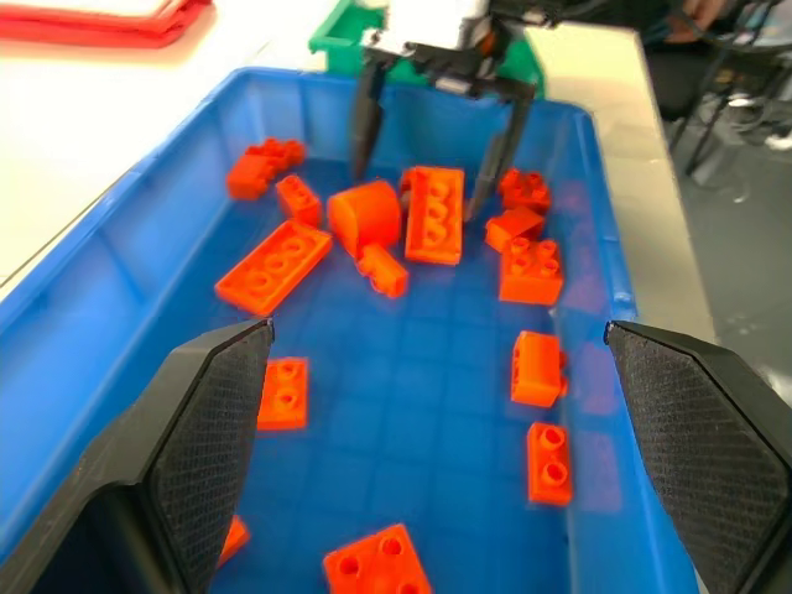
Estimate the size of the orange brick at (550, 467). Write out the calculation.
Actual span ≈ 3.0 cm
Endpoints: (550, 425), (550, 503)
Span in the image = 503 - 425 = 78 px
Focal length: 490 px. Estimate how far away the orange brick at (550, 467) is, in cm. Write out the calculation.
Depth = focal length × actual span / span in the image = 490 × 3.0 / 78 = 18.8 cm
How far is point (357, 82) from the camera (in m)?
0.305
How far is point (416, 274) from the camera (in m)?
0.266
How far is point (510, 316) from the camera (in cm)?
25.0
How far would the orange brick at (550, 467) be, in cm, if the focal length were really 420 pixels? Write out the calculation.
Depth = focal length × actual span / span in the image = 420 × 3.0 / 78 = 16.2 cm
